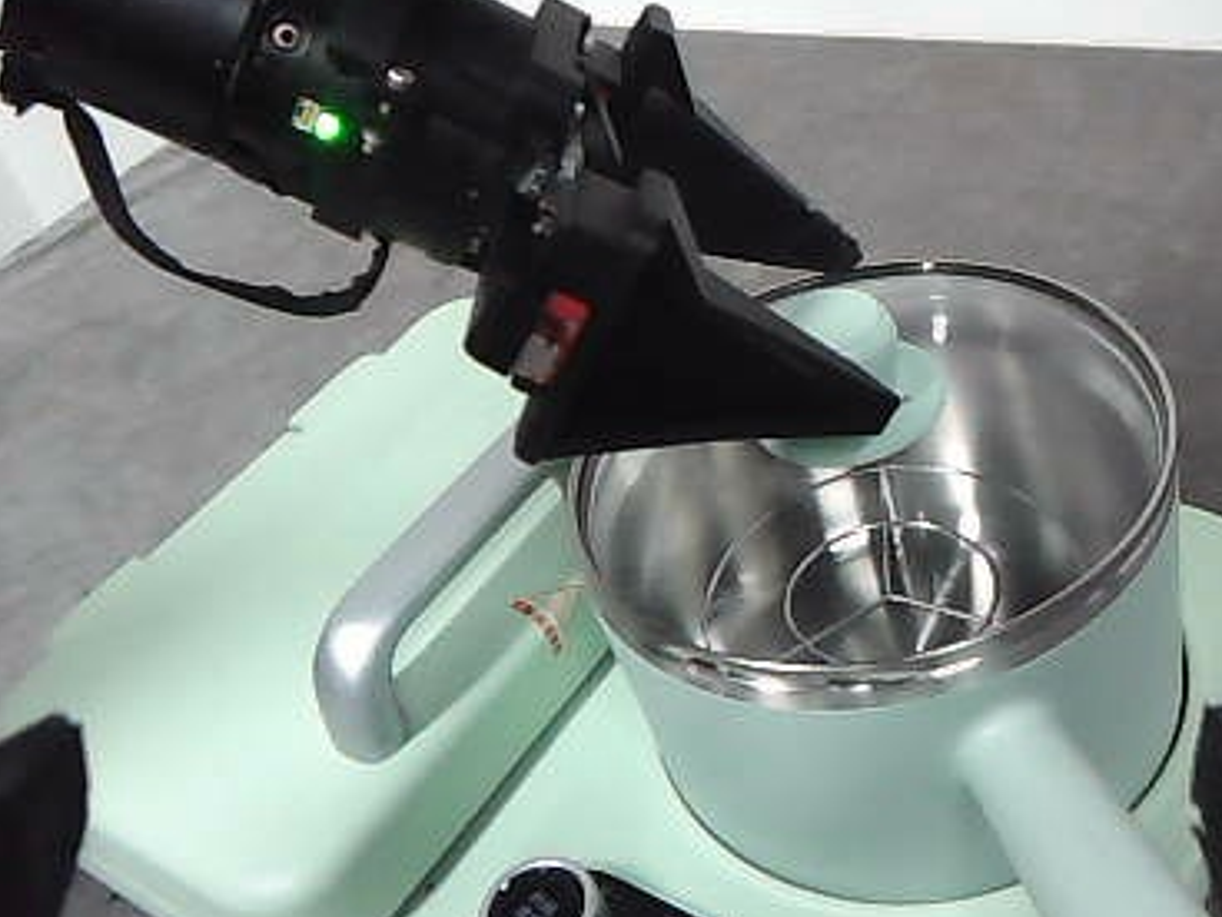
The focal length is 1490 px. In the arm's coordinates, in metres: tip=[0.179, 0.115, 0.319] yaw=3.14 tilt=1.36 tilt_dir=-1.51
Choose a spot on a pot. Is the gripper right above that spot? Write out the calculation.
Pot: pixel (977, 696)
Spot straight below the gripper: below the picture
Offset right in the picture ≈ 0.031 m
Offset up in the picture ≈ 0.157 m
Picture right, in the arm's axes = (cos(yaw), sin(yaw)) = (cos(3.14), sin(3.14)) = (-1.000, 0.002)
Picture up, in the arm's axes = (-sin(yaw), cos(yaw)) = (-0.002, -1.000)
Move = offset right × picture right + offset up × picture up = 0.031 × (-1.000, 0.002) + 0.157 × (-0.002, -1.000) = (-0.031, -0.157) m
Goal = tip + move = (0.179, 0.115) + (-0.031, -0.157) = (0.148, -0.042) m
Distance to move = √((-0.031)² + (-0.157)²) = 0.160 m
Lined up (within 0.02 m)? 0.160 ≥ 0.02, so no
